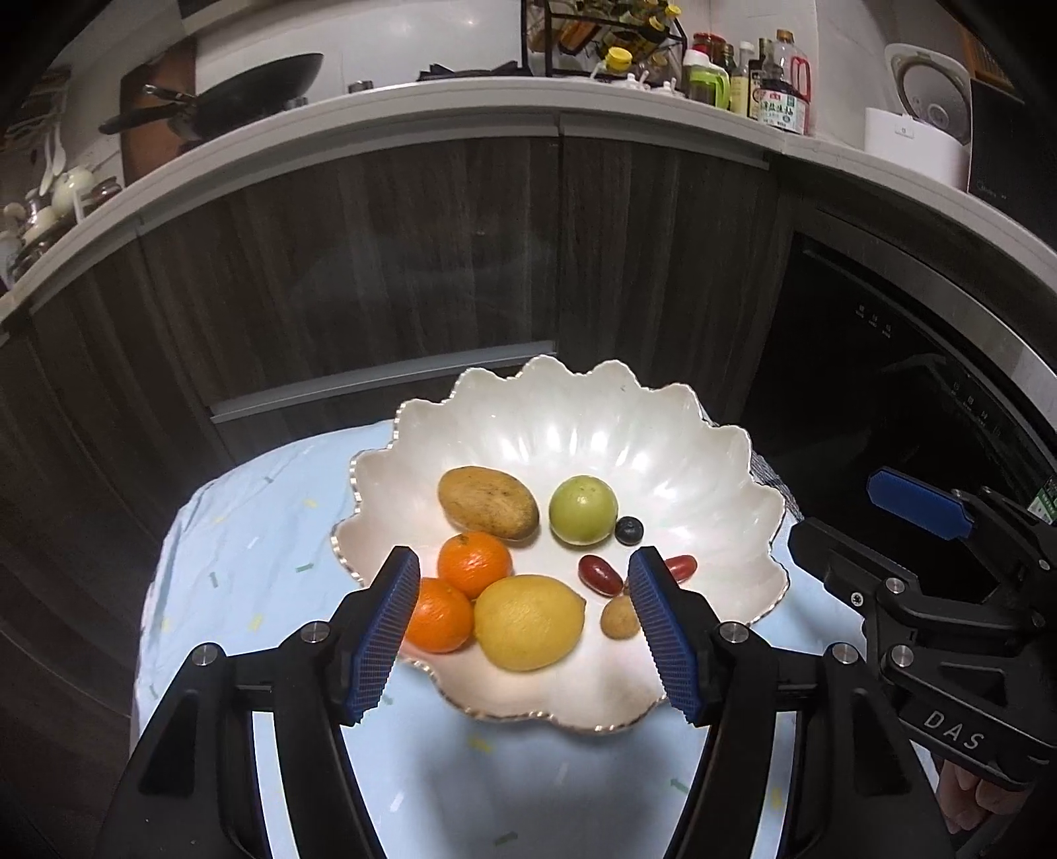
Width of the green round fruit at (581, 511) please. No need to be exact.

The green round fruit at (581, 511): about 5 cm.

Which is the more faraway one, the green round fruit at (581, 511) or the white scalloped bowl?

The white scalloped bowl is farther.

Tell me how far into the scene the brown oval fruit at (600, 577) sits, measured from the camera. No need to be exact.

About 24 cm.

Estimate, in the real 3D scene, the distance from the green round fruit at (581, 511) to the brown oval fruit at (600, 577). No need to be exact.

The distance is about 4 cm.

